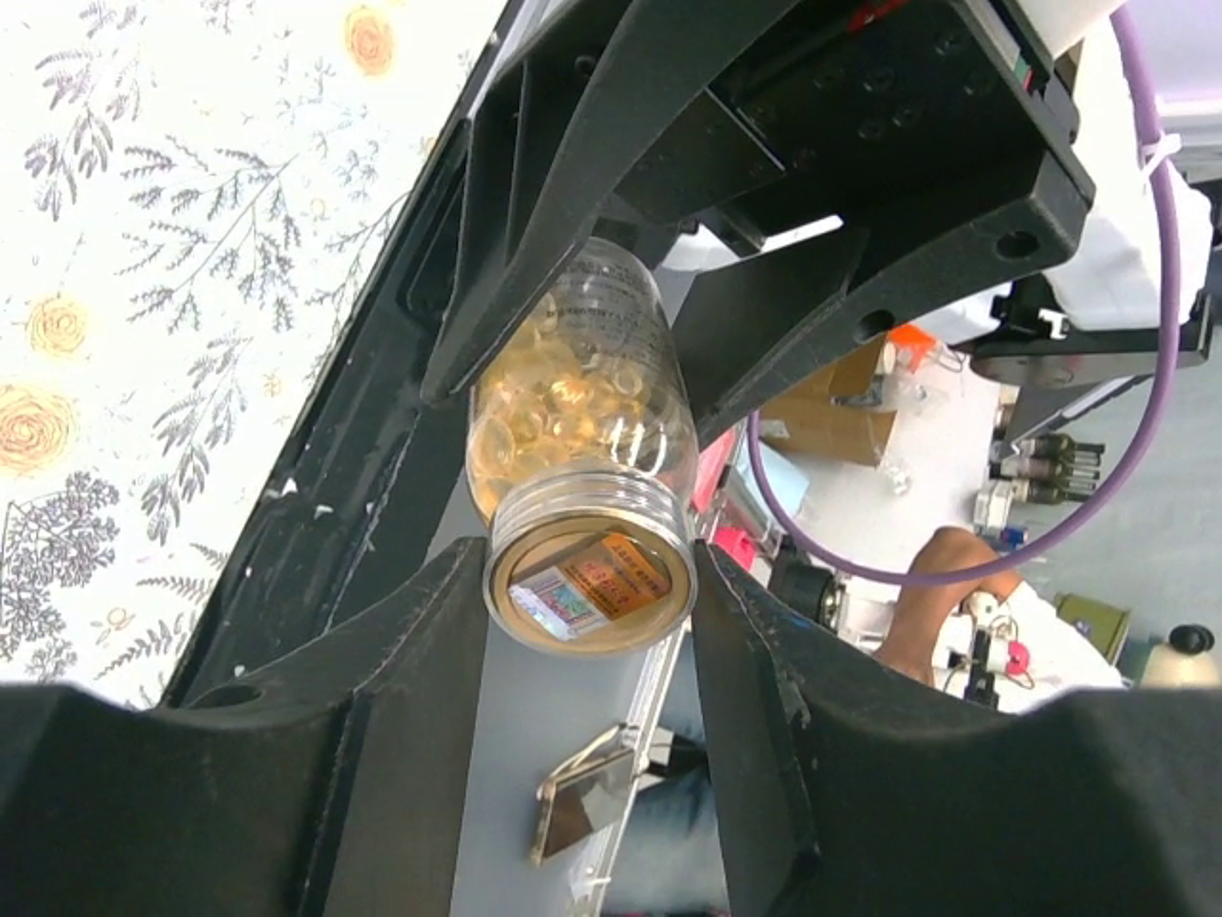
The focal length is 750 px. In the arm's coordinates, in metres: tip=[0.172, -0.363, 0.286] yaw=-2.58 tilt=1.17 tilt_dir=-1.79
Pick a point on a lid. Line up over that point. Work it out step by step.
Lid: at (592, 568)
Spot straight below the gripper: (2, 452)
Offset right in the picture ≈ -0.014 m (as if seen from straight overhead; perspective puts the point's pixel right of the landing spot)
Offset up in the picture ≈ 0.003 m
Picture right, in the arm's axes = (cos(yaw), sin(yaw)) = (cos(-2.58), sin(-2.58)) = (-0.846, -0.533)
Picture up, in the arm's axes = (-sin(yaw), cos(yaw)) = (0.533, -0.846)
Move = offset right × picture right + offset up × picture up = -0.014 × (-0.846, -0.533) + 0.003 × (0.533, -0.846) = (0.013, 0.005) m
Target = tip + move = (0.172, -0.363) + (0.013, 0.005) = (0.185, -0.358) m
Length of the move = √(0.013² + 0.005²) = 0.014 m
Lined up already (within 0.02 m)? 0.014 < 0.02, so yes
